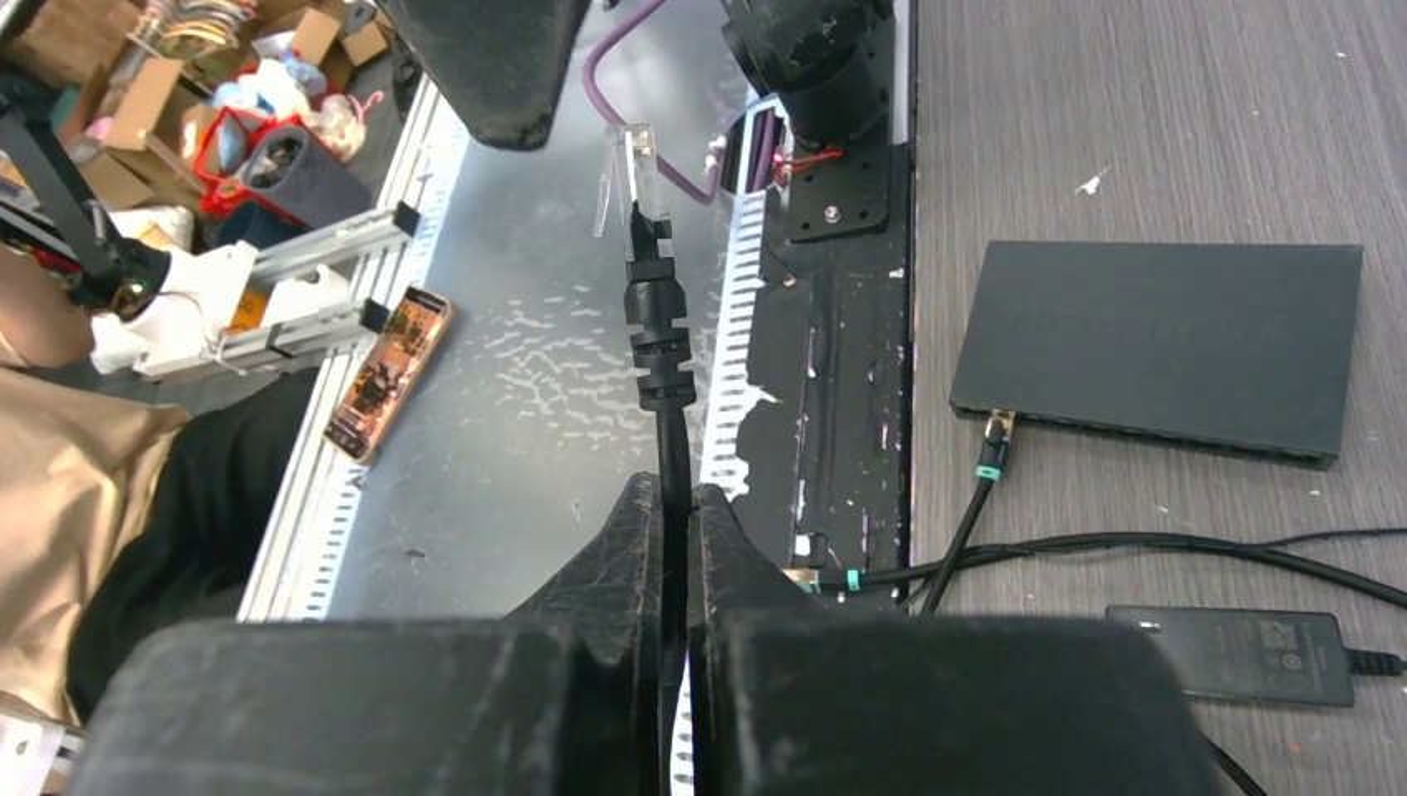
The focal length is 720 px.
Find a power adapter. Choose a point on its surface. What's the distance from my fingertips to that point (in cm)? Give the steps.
Where the fingertips would meet: pixel (680, 494), depth ≈ 14.9 cm
Power adapter: pixel (1258, 655), depth ≈ 26.1 cm
Forward = object depth − fingertip depth = 26.1 − 14.9 = 11.2 cm
Right of the fingertips ≈ 21.0 cm
Down from the fingertips ≈ 7.4 cm
Straight-line distance = √(forward² + right² + down²) = √(11.2² + 21.0² + 7.4²) = 24.9 cm
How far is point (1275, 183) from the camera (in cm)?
36.0
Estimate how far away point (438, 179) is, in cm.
76.0
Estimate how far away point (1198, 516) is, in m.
0.322
